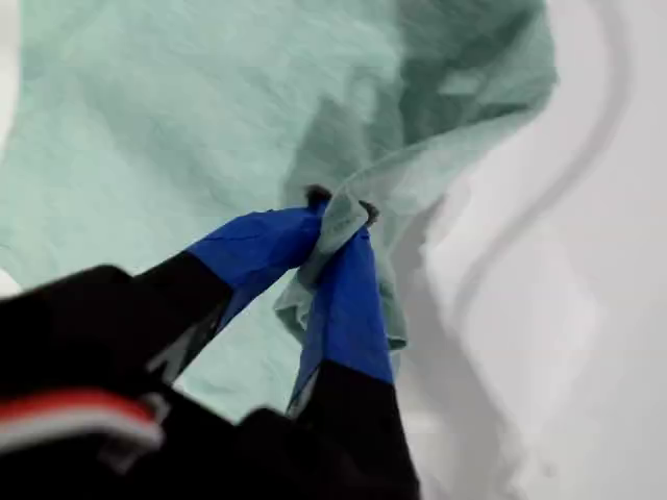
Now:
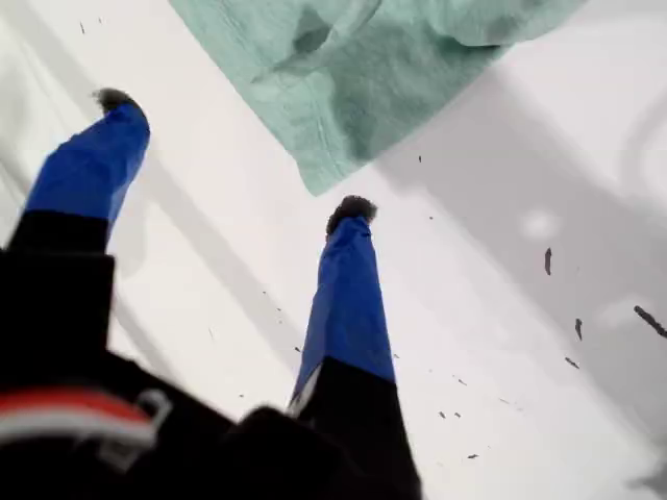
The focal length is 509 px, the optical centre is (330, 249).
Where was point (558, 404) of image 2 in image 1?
out of view
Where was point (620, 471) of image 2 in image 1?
out of view
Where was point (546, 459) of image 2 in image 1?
out of view
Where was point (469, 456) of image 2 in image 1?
out of view
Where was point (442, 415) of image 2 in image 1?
out of view
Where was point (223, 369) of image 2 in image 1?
out of view
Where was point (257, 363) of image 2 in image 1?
out of view
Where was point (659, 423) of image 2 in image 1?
out of view
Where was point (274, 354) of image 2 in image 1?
out of view
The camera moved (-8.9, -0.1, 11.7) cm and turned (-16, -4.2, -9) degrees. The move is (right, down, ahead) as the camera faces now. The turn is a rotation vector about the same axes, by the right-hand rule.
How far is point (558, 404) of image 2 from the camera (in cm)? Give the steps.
Same point in image 1: out of view, so can't triangulate
Depth by eye ≈ 22.3 cm
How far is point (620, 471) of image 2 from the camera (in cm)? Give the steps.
Same point in image 1: out of view, so can't triangulate
Depth by eye ≈ 22.0 cm
